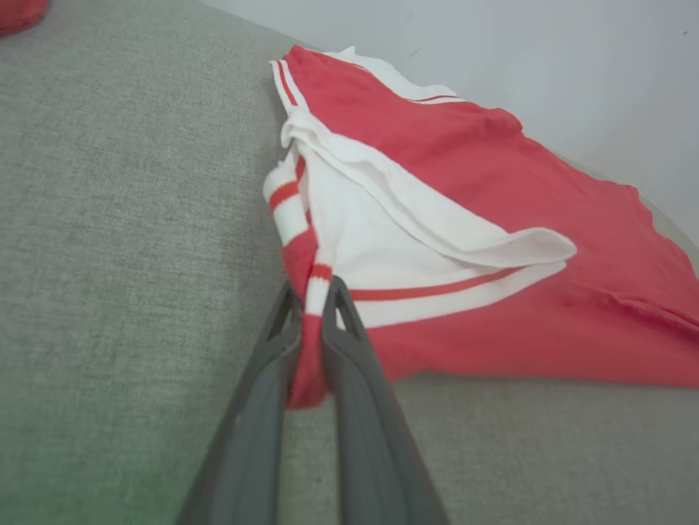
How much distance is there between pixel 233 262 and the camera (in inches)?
5.04

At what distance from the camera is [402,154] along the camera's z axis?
218mm

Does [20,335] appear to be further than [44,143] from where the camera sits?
No

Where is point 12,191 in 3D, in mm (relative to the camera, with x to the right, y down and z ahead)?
(-112, -24, 104)

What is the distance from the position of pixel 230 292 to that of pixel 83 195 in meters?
0.063

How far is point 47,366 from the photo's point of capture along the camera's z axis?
0.275 ft

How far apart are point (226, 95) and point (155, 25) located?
8.2cm

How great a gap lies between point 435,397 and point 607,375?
0.124m

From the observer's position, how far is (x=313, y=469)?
0.336ft

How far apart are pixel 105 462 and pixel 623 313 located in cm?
27.8

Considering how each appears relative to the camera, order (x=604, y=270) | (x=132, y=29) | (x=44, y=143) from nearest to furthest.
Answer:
(x=44, y=143)
(x=132, y=29)
(x=604, y=270)

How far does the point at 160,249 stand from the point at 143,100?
0.284 ft

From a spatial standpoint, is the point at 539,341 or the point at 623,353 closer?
the point at 539,341

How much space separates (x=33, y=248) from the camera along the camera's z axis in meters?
0.097

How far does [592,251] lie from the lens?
0.845 ft

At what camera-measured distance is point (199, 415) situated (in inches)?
3.77

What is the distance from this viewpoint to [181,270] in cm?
11.6

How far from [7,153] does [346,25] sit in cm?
48.7

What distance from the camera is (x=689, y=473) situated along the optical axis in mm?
192

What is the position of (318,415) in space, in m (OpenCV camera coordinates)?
(-0.010, 0.050, 0.112)

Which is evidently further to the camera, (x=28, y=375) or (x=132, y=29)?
(x=132, y=29)

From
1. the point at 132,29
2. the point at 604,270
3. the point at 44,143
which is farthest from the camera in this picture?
the point at 604,270

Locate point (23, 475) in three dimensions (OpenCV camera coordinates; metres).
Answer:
(-0.077, 0.051, 0.071)
